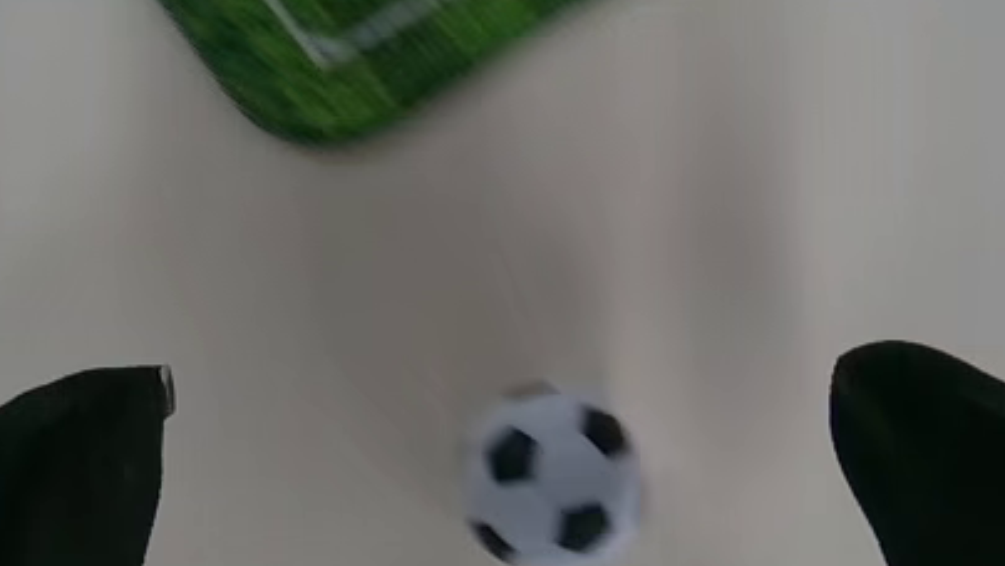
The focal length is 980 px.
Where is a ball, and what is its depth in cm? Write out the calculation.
Position in the image: (549, 477)
Edge pixels: (465, 480), (641, 480)
Apparent span = 641 - 465 = 176 px
Actual span ≈ 2.3 cm
Depth = focal length × actual span / apparent span = 980 × 2.3 / 176 = 12.8 cm
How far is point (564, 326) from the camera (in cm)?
13.8
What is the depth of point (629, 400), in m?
0.135
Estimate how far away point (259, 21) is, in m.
0.149
